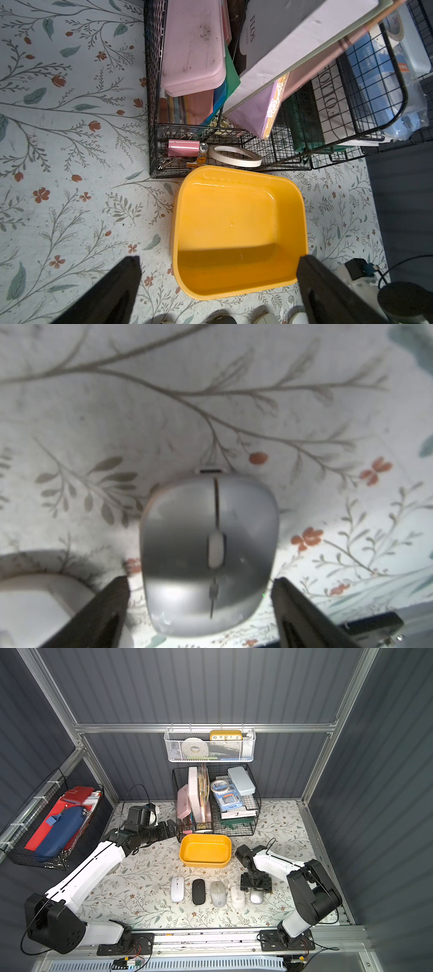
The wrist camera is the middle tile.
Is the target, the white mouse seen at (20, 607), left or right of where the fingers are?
left
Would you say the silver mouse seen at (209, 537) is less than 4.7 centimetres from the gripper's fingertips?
yes
